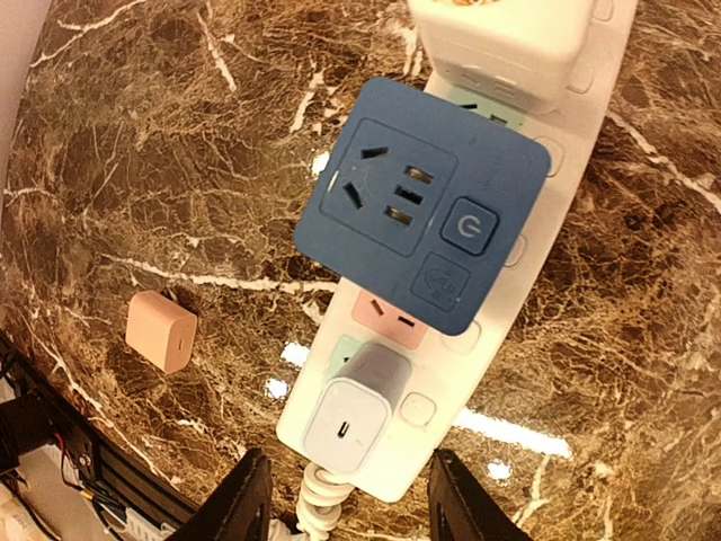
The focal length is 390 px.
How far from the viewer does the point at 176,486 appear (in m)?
0.28

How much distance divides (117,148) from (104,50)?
0.11m

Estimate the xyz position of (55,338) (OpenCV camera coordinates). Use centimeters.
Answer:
(-30.7, 7.0, 31.9)

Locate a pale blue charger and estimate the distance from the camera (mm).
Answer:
[359,408], 133 mm

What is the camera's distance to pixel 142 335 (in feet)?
0.75

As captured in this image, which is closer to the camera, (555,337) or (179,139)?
(555,337)

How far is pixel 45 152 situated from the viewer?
303 mm

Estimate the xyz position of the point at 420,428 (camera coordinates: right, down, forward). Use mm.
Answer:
(33, 74, 169)

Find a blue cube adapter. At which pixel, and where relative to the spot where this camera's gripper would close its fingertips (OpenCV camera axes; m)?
(423,202), offset (0.020, -0.071, 0.009)

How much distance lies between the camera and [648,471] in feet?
0.52

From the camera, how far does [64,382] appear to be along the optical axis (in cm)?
32.2

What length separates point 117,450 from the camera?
11.82 inches

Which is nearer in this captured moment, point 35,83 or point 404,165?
point 404,165

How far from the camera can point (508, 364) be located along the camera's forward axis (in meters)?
0.18

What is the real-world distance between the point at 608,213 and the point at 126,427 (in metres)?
0.39

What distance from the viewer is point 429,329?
0.541 ft

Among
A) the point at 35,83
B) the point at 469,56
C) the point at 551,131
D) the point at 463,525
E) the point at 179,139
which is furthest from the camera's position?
the point at 35,83

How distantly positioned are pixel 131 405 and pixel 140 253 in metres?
0.13

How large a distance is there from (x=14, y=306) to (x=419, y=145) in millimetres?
512
